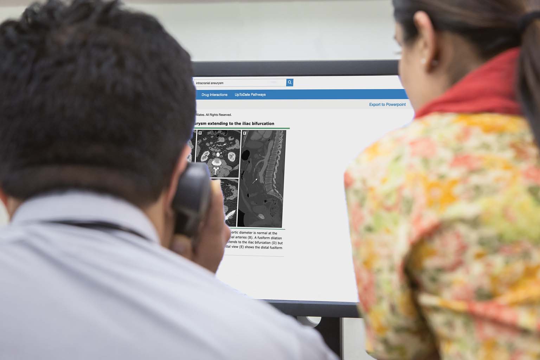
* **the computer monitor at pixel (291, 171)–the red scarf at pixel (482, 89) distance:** 0.36 metres
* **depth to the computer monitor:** 1.18 metres
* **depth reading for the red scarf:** 0.89 metres
